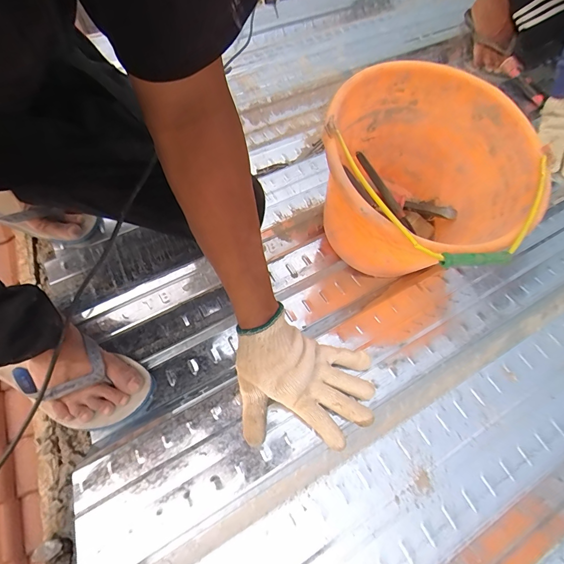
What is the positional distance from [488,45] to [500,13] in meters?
0.071

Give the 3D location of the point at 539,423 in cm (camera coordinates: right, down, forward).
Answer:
(36.4, 20.0, 48.0)

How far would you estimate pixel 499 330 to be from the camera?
0.505 metres

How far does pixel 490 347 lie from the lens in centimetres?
50.5

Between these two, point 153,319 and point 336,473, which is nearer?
point 336,473

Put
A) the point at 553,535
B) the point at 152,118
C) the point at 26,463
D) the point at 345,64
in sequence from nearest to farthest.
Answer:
the point at 152,118
the point at 553,535
the point at 345,64
the point at 26,463

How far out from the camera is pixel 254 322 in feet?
1.231

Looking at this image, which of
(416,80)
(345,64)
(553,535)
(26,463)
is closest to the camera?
(553,535)

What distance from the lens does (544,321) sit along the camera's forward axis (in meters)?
0.540

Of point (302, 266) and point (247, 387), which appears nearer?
point (247, 387)

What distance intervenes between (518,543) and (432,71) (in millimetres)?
611

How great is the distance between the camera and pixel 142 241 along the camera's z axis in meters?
0.586

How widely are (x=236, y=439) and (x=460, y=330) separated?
345mm

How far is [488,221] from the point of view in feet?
1.595

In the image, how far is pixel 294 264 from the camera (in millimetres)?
616

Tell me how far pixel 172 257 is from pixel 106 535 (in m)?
0.378

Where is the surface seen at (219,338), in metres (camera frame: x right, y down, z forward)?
(-0.100, 0.091, 0.536)

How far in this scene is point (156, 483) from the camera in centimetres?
39.0

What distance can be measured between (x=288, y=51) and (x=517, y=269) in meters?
0.899

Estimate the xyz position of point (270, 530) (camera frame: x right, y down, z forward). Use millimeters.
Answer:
(-15, 304, 413)

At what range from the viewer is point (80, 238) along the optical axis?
628 mm

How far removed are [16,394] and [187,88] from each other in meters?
2.144

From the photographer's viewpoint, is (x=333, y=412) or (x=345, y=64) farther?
(x=345, y=64)
